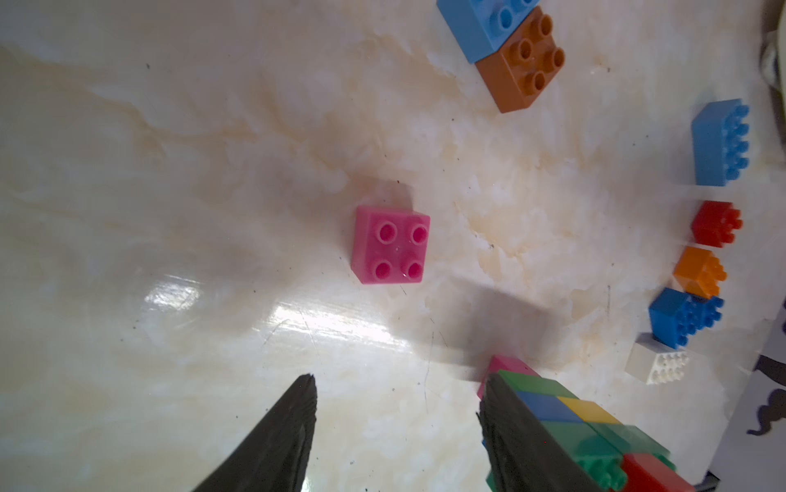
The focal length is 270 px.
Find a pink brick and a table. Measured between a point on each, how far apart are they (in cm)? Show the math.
Pink brick: pixel (391, 244), depth ~ 12.3 cm
Table: pixel (170, 170), depth ~ 10.2 cm
Difference across the image ~ 8.6 cm
Depth difference = 12.3 - 10.2 = 2.1 cm
Straight-line distance = sqrt(difference across the image**2 + depth difference**2) = sqrt(8.6**2 + 2.1**2) = 8.9 cm
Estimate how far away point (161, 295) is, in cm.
10.9
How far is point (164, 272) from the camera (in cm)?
10.8
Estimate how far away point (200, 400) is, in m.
0.124
